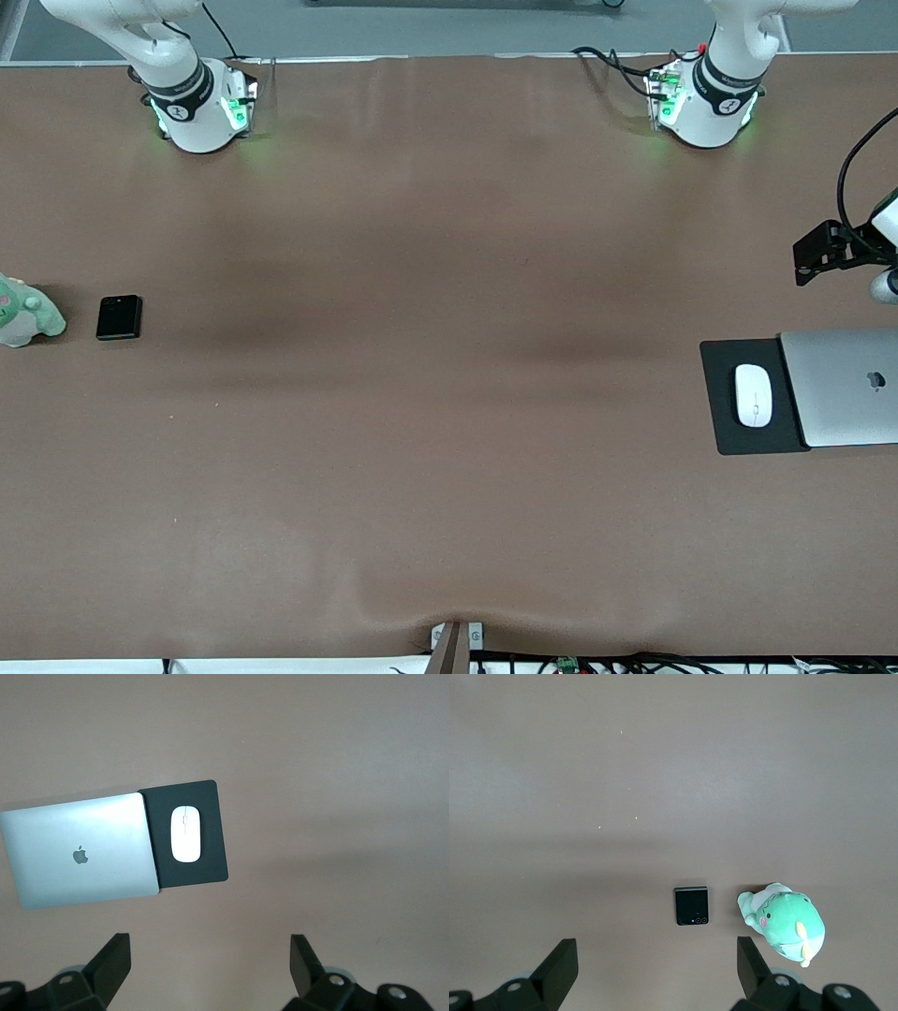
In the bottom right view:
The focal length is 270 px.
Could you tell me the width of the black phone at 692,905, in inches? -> 2.8 inches, roughly.
